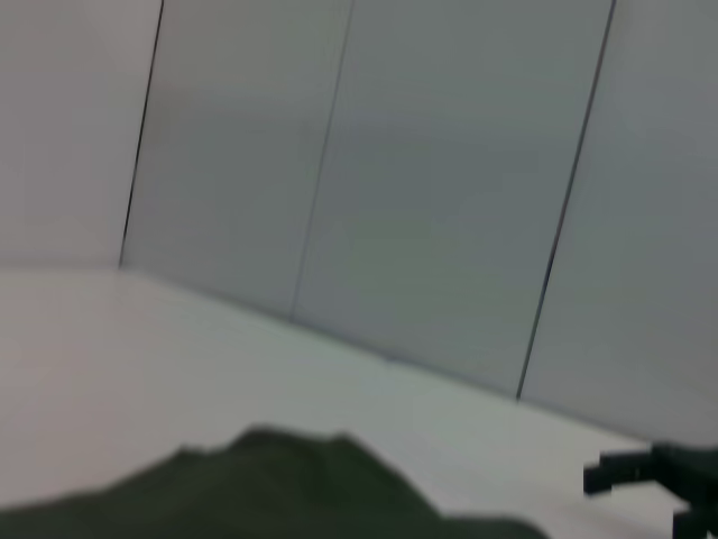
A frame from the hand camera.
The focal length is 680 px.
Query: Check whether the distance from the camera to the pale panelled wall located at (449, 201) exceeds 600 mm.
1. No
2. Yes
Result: 2
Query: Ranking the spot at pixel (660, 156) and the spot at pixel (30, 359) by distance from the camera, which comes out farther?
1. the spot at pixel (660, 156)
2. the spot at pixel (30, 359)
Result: 1
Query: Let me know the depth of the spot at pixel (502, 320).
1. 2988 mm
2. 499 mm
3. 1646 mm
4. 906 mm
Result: 4
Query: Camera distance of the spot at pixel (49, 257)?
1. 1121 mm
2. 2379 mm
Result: 1
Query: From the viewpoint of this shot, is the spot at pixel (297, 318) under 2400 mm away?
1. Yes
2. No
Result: 1
